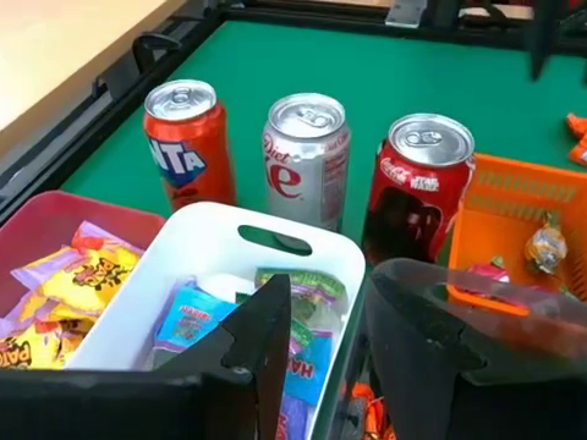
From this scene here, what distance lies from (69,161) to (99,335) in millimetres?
276

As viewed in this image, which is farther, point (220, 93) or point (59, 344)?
point (220, 93)

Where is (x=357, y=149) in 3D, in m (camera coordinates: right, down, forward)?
(0.072, -0.079, 0.448)

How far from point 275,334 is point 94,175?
0.42m

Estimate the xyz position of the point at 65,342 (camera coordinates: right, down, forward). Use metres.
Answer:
(-0.161, 0.087, 0.270)

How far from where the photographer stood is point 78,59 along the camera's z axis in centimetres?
56.2

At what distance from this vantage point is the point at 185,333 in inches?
10.23

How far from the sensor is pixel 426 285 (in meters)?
0.26

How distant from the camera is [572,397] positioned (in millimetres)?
38

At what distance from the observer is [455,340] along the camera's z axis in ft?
0.22

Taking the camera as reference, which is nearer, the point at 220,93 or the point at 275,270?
the point at 275,270

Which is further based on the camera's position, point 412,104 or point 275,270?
point 412,104

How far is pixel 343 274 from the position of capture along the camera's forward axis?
27.6cm

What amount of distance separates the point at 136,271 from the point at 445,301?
202 millimetres

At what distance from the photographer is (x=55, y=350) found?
0.27 metres

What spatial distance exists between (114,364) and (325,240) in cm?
15.5

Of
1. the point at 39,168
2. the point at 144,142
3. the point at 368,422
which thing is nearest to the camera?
the point at 368,422

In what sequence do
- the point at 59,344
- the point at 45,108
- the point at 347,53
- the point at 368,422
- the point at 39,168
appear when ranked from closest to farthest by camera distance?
the point at 368,422, the point at 59,344, the point at 39,168, the point at 45,108, the point at 347,53

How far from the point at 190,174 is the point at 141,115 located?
0.24m

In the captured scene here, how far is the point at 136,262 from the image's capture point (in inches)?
12.58

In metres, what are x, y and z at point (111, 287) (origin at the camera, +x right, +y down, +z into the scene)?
(-0.134, 0.050, 0.285)

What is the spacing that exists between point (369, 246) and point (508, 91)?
34.5cm

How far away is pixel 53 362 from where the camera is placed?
0.26m
